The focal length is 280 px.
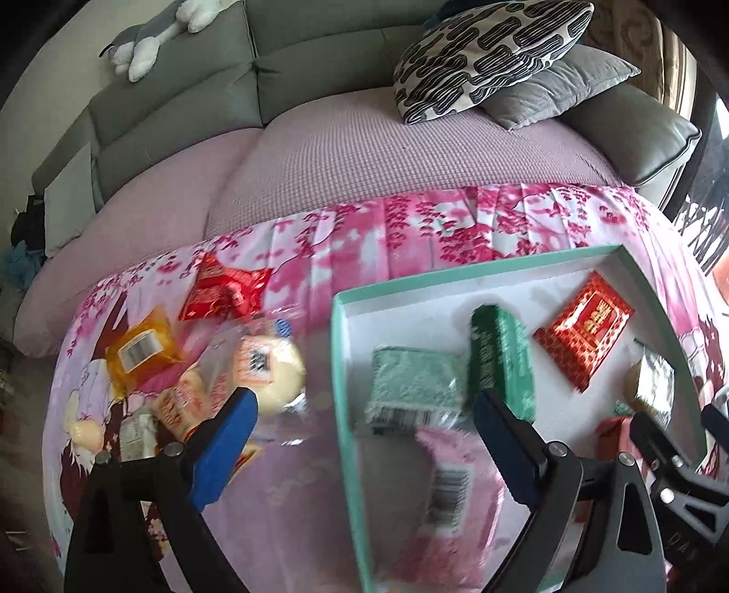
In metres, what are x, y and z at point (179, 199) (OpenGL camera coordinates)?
(-0.374, 0.232, -0.444)

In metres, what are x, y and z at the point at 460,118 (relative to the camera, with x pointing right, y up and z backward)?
(0.162, 0.326, -0.365)

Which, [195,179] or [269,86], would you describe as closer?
[195,179]

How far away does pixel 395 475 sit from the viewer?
15.7cm

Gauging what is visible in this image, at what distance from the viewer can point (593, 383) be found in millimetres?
157

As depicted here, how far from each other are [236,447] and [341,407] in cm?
8.4

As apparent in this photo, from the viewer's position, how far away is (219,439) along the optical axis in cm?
7.5

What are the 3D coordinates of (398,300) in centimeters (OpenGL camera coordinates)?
(2.7, 1.0, -21.5)

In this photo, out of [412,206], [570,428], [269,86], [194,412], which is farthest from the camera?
[269,86]

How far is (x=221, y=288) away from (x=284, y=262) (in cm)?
7.8

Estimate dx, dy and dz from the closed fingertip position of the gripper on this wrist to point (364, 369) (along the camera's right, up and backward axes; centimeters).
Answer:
(0.1, -0.5, -6.9)

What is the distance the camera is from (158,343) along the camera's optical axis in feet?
0.678

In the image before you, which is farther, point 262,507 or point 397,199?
point 397,199

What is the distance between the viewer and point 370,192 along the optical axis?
1.066 feet

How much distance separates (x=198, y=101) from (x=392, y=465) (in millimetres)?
1023

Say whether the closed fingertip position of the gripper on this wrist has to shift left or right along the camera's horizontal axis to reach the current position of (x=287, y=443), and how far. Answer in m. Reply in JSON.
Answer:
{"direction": "left", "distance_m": 0.054}

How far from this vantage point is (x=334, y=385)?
16.7 cm

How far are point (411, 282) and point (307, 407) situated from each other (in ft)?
0.389

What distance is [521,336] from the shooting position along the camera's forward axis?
0.162 metres

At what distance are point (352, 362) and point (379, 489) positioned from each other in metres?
0.093

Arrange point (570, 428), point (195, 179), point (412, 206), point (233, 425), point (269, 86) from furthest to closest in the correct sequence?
1. point (269, 86)
2. point (195, 179)
3. point (412, 206)
4. point (570, 428)
5. point (233, 425)

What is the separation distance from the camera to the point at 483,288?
21.6cm

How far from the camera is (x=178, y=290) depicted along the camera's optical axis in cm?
28.0

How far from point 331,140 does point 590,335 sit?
1.438 ft

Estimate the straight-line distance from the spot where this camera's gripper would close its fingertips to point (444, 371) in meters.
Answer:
0.057

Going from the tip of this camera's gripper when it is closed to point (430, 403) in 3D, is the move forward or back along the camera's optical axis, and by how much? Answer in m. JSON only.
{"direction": "forward", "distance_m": 0.022}
